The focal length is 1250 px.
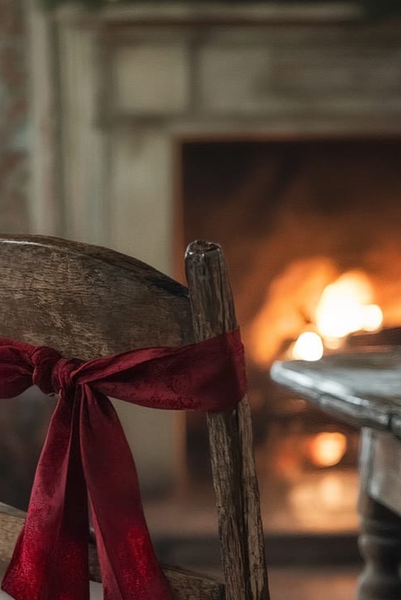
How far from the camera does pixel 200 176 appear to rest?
4149 millimetres

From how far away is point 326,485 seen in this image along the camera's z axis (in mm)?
3848

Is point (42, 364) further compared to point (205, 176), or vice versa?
point (205, 176)

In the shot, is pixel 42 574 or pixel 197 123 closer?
pixel 42 574

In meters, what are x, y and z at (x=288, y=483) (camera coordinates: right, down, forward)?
(0.27, 0.57, 3.86)

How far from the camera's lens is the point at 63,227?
3825 millimetres

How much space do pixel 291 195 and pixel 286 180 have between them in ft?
0.18

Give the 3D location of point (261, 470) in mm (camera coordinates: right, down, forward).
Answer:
(196, 547, 3987)

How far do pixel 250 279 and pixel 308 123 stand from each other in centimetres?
58

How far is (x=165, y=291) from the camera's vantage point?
0.84 m

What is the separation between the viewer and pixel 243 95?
374cm

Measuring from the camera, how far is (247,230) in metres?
4.11

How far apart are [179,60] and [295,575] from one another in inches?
60.0

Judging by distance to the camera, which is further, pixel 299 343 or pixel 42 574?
pixel 299 343

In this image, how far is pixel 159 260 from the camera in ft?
12.4

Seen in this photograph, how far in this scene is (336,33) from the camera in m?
3.70

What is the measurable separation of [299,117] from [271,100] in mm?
99

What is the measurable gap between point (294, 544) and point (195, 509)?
13.6 inches

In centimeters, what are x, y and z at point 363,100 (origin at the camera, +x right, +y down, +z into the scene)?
(48, -59, 375)

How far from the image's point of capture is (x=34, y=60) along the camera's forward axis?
3789 millimetres

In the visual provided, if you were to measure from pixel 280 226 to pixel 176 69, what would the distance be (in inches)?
26.5
